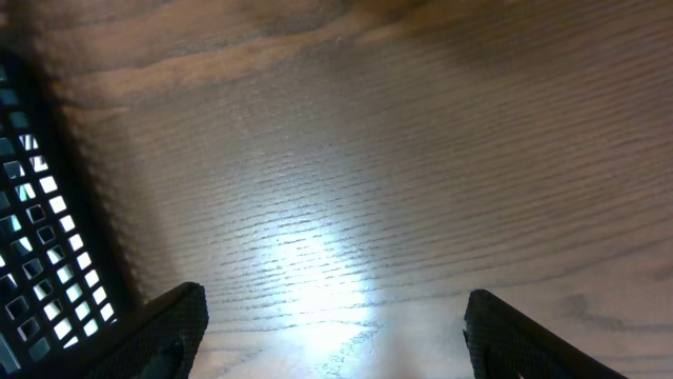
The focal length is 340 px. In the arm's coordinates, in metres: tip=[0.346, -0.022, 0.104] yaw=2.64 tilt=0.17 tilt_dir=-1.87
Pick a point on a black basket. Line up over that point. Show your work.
Black basket: pixel (66, 293)
Spot straight below the gripper: (341, 196)
Gap right in the picture ≈ -0.149 m
Gap up in the picture ≈ -0.046 m
Picture right, in the arm's axes = (cos(yaw), sin(yaw)) = (cos(2.64), sin(2.64)) = (-0.877, 0.481)
Picture up, in the arm's axes = (-sin(yaw), cos(yaw)) = (-0.481, -0.877)
Move = gap right * picture right + gap up * picture up = -0.149 * (-0.877, 0.481) + (-0.046) * (-0.481, -0.877) = (0.153, -0.031) m
Target = tip + move = (0.346, -0.022) + (0.153, -0.031) = (0.499, -0.053) m
Distance to move = sqrt(0.153^2 + (-0.031)^2) = 0.156 m
Already lined up (within 0.02 m)? 0.156 >= 0.02, so no
